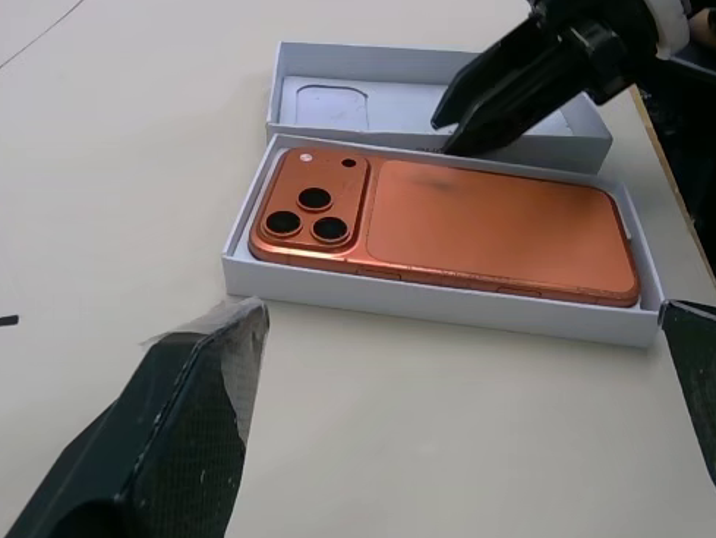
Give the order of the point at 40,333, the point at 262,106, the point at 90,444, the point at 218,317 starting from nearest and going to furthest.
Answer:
the point at 90,444 → the point at 218,317 → the point at 40,333 → the point at 262,106

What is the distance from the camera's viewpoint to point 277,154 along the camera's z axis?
0.279m

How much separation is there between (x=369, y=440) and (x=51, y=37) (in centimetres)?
33.1

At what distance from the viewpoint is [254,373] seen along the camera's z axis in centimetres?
9.6

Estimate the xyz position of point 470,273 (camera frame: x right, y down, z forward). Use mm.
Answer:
(44, 2, 224)

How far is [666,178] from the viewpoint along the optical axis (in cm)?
30.9

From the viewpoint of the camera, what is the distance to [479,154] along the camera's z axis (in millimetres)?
285

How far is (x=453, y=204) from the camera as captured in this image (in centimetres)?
25.4

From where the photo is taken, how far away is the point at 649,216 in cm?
28.5

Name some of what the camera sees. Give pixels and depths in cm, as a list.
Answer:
- white box [431,310]: 22.2 cm

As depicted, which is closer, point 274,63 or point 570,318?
point 570,318

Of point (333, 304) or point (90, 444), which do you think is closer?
point (90, 444)

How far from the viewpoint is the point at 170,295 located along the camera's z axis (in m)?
0.229

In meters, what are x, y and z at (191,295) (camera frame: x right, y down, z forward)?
(-0.064, 0.010, 0.230)

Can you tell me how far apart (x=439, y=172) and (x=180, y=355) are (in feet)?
0.697

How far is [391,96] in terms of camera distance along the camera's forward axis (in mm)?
350

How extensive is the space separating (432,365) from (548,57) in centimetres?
14.4
